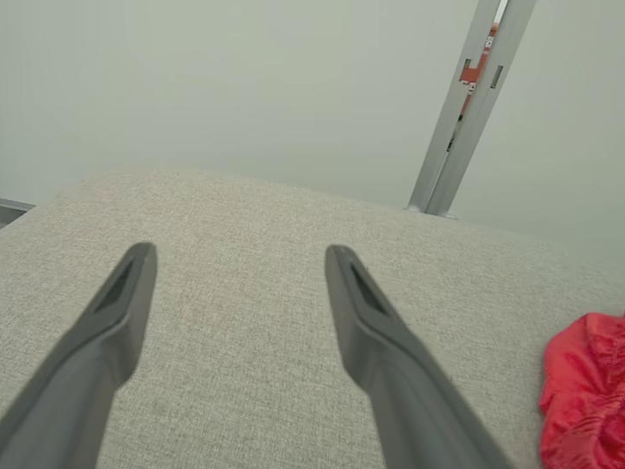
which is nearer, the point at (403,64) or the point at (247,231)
Of the point at (403,64) and the point at (247,231), the shallower in depth is the point at (247,231).

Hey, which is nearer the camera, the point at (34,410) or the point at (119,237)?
From the camera's viewpoint, the closer of the point at (34,410) and the point at (119,237) is the point at (34,410).

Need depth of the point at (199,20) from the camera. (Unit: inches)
From the lens, the point at (199,20) is about 27.0 in away.

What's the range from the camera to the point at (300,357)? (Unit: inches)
The point at (300,357) appears at a camera distance of 10.5 in.

